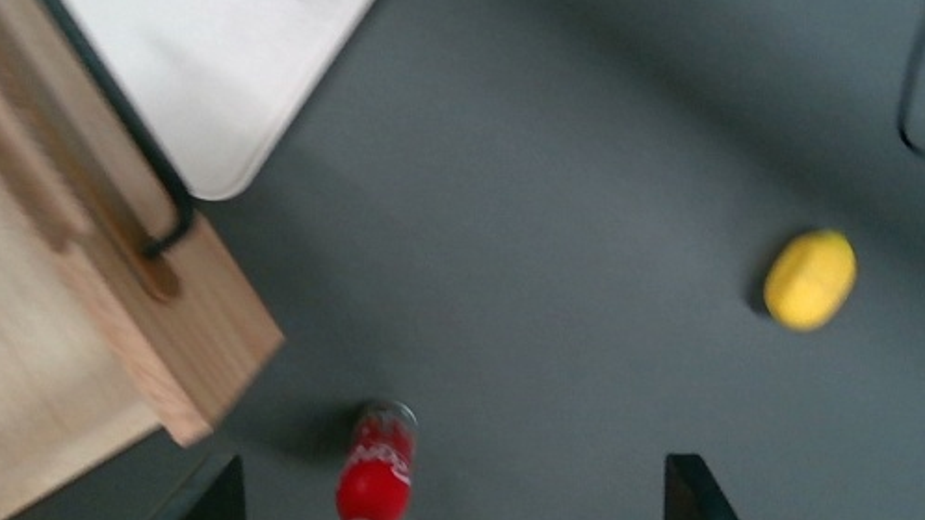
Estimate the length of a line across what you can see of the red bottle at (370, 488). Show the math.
Real size ~ 4.9 cm
Endpoints: (341, 481), (408, 498)
Size in pixels = sqrt((408 - 341)**2 + (498 - 481)**2) = 69 px
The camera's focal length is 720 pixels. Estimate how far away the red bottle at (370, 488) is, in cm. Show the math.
Depth = focal length * real size / size in pixels = 720 * 4.9 / 69 = 51.1 cm
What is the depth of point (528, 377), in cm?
62.3
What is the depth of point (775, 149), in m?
0.604
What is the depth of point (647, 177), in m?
0.601
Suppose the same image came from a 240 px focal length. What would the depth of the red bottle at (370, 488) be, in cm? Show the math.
Depth = focal length * real size / size in pixels = 240 * 4.9 / 69 = 17.0 cm
